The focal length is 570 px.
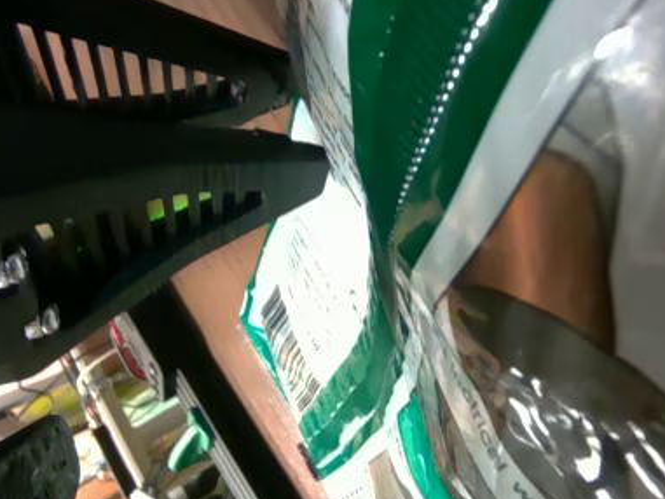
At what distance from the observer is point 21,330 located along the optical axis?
104 mm

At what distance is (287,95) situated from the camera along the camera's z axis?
13.0 centimetres

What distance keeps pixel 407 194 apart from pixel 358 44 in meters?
0.026

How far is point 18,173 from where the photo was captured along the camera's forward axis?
79 mm

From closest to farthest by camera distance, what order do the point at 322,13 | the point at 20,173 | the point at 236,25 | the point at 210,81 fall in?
the point at 20,173 → the point at 322,13 → the point at 210,81 → the point at 236,25

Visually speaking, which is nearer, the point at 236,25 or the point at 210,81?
the point at 210,81

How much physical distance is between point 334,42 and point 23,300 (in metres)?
0.071

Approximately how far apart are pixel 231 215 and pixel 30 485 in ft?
0.185

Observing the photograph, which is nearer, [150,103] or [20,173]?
[20,173]

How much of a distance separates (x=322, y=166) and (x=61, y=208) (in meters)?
0.052

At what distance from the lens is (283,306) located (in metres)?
0.173

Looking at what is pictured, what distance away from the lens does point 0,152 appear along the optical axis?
0.079m

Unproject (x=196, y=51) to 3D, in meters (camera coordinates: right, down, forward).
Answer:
(-0.028, -0.040, 0.115)

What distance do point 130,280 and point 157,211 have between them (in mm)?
15

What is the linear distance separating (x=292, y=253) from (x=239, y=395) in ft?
0.623

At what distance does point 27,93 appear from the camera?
0.355 ft

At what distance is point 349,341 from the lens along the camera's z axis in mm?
145

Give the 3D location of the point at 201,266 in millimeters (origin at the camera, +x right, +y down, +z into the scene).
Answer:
(-63, 8, 277)

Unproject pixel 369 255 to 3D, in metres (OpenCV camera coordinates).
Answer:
(0.008, 0.001, 0.127)

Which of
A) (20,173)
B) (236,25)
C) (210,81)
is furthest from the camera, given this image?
(236,25)

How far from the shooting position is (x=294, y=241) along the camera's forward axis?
158mm

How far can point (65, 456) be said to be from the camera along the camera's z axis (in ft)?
0.280

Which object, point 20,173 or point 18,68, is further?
point 18,68
